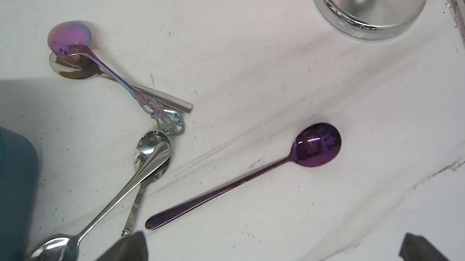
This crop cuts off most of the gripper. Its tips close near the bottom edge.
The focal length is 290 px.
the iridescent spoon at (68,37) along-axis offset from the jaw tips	25.5cm.
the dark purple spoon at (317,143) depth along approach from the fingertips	17.3cm.
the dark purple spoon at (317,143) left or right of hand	Right.
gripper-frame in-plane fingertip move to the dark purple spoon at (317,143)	Right by 4.3cm, down by 8.9cm.
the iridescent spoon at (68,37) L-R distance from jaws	Left by 23.7cm.
